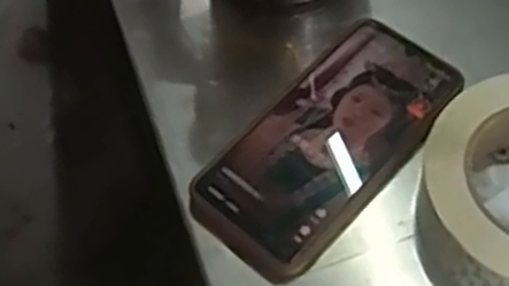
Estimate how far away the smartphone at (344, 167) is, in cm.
45.4
